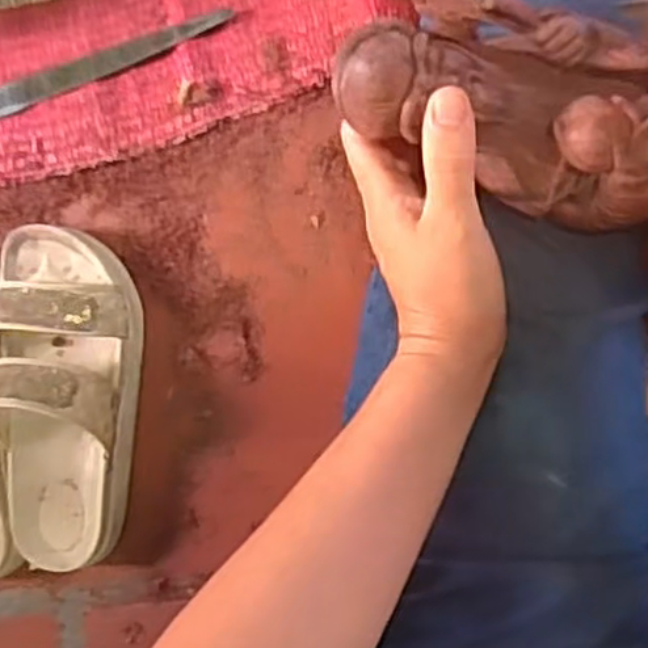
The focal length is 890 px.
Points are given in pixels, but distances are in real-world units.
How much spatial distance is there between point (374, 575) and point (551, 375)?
0.413ft

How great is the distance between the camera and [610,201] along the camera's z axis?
1.283 feet

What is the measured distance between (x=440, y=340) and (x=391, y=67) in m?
0.113

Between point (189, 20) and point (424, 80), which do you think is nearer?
point (424, 80)

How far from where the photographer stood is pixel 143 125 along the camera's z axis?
631 millimetres

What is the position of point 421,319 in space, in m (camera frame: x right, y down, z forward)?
(0.044, -0.002, 0.392)

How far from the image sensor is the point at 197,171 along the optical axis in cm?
62.5

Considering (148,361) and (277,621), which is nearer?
(277,621)

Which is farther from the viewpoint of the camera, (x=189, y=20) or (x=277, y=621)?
(x=189, y=20)

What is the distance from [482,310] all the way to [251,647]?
165 millimetres

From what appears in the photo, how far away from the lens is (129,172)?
0.635m

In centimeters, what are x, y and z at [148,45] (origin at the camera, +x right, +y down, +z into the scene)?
(-11.9, -19.2, 63.3)

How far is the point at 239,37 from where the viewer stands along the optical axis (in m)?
0.619

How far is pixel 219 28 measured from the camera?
62.1 cm

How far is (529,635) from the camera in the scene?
380 mm

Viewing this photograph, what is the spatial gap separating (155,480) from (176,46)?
0.298 m

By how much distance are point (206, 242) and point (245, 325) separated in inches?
2.54

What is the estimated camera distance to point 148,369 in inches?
24.81

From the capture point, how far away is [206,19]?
2.040 ft

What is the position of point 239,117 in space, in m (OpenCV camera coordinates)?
(-0.056, -0.140, 0.618)
